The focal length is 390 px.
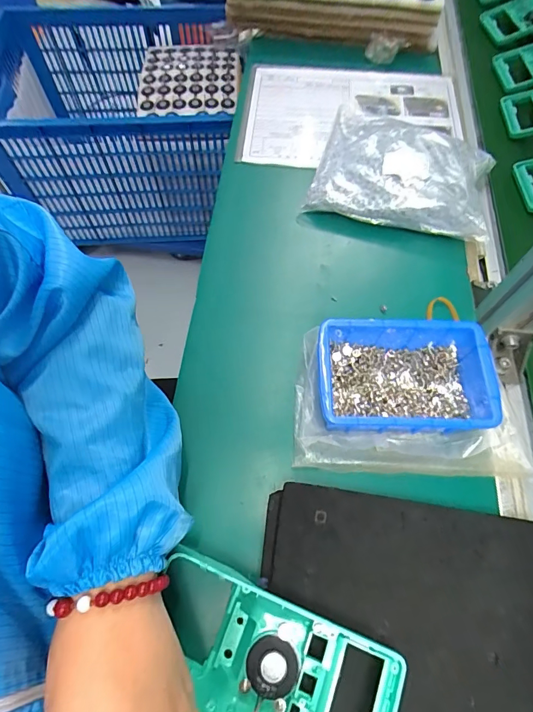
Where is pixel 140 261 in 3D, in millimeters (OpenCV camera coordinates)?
(-403, -303, 1258)

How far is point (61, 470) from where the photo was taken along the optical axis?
24.4 centimetres

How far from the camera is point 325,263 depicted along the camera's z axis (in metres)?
0.442

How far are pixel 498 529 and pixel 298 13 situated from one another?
686mm

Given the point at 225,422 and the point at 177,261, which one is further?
the point at 177,261

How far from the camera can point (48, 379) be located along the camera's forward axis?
268 millimetres

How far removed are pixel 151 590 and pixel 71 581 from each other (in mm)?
47

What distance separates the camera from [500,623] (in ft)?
0.912

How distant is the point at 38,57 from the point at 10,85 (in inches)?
5.93

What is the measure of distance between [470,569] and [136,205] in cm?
106.8

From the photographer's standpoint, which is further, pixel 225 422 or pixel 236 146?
pixel 236 146

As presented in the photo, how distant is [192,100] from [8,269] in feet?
2.920

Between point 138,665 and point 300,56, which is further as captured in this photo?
point 300,56

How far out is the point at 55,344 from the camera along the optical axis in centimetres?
27.4

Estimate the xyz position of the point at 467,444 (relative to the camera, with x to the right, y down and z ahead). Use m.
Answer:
(0.180, 0.079, 0.352)

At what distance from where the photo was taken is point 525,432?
370mm

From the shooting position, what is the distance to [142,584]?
0.769 ft

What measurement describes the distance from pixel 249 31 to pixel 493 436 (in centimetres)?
72.3

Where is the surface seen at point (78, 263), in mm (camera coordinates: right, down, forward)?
(-127, -63, 266)

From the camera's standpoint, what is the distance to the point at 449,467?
341 mm

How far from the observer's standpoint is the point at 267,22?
0.592 metres

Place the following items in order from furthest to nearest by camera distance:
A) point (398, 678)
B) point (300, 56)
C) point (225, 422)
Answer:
point (300, 56) → point (225, 422) → point (398, 678)

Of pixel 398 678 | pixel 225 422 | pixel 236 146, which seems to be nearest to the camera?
pixel 398 678
